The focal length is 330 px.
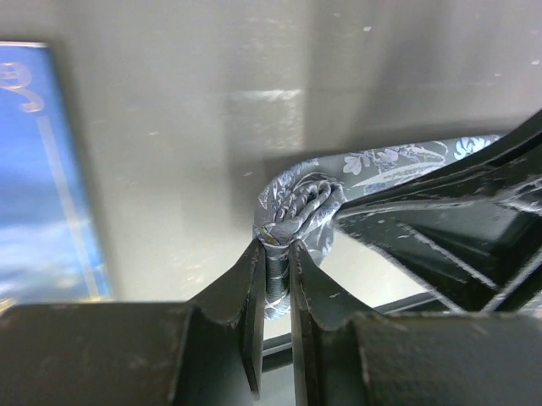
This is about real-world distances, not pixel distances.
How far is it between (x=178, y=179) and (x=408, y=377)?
5.91 inches

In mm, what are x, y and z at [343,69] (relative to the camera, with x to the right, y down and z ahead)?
(34, -67, 165)

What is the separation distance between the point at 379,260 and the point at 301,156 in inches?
4.72

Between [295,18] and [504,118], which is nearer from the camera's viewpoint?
[295,18]

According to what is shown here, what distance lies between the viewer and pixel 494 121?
0.221 metres

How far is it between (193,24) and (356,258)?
183mm

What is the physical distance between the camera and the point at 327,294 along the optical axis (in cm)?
8.5

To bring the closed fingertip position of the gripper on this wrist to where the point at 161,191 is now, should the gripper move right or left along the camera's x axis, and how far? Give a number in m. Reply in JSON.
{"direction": "left", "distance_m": 0.058}

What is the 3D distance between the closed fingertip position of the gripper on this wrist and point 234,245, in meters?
0.054

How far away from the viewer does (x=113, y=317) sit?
3.4 centimetres

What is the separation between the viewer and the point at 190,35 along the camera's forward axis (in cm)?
13.5

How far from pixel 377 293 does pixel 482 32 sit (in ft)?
0.644

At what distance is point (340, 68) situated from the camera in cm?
16.4

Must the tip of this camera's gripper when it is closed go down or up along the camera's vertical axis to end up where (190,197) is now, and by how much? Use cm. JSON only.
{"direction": "up", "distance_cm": 2.2}

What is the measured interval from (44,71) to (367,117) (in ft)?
0.490

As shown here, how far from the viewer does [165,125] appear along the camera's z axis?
14.9 cm

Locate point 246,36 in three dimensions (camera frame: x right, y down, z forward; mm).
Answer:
(-13, -72, 142)

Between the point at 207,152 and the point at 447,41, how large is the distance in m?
0.142

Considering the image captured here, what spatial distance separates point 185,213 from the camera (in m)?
0.175

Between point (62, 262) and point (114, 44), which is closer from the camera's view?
point (114, 44)

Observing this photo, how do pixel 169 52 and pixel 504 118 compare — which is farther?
pixel 504 118

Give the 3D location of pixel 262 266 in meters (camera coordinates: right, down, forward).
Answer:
(-0.004, 0.022, 0.119)

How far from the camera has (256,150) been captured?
0.561ft

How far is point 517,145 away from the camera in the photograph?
126 millimetres

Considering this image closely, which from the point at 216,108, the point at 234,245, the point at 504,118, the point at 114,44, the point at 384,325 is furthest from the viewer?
the point at 504,118

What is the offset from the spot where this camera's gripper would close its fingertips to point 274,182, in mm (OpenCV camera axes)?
(-1, -30, 14)

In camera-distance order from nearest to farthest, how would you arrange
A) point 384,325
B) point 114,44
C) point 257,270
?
point 384,325, point 257,270, point 114,44
